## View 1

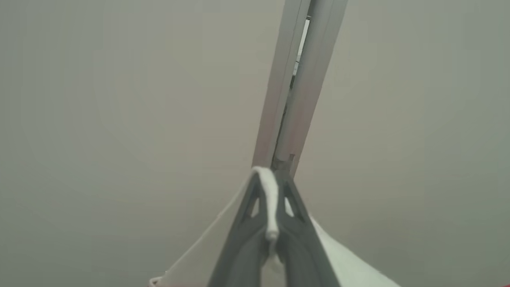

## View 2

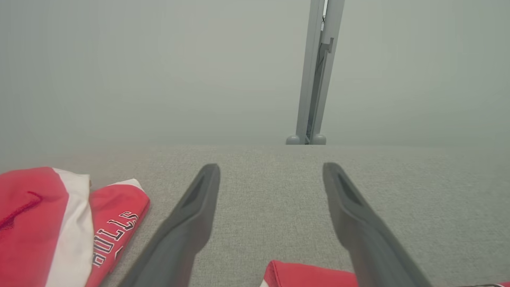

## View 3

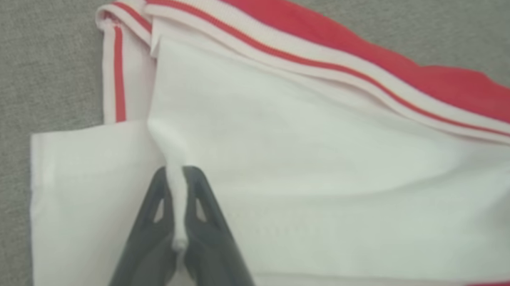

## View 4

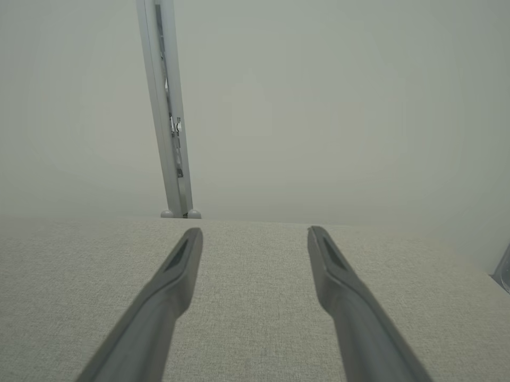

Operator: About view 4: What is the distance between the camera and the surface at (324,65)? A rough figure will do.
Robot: 24 inches.
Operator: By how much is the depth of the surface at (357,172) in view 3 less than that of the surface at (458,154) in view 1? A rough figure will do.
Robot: 15 inches.
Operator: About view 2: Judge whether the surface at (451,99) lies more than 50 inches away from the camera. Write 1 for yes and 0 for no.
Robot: 0
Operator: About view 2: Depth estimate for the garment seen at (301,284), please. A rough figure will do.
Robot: 7 inches.
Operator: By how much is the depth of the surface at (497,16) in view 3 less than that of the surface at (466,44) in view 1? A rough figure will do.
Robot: 6 inches.
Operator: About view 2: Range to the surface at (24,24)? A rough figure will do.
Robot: 24 inches.
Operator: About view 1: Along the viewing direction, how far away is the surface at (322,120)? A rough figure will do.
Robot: 16 inches.
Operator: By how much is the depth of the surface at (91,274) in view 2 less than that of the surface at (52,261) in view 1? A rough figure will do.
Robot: 8 inches.
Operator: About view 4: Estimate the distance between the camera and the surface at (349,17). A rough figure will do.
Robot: 22 inches.
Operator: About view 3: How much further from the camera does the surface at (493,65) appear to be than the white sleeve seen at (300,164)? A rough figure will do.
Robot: 4 inches.
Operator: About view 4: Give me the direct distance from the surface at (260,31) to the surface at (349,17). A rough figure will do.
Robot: 7 inches.
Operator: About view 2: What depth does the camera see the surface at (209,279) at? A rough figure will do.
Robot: 9 inches.
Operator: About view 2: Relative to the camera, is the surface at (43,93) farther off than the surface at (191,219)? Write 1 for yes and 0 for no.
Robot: 1
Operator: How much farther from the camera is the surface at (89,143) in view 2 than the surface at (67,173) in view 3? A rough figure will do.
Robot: 25 inches.
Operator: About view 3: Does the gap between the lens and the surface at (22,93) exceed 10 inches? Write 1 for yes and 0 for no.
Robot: 0
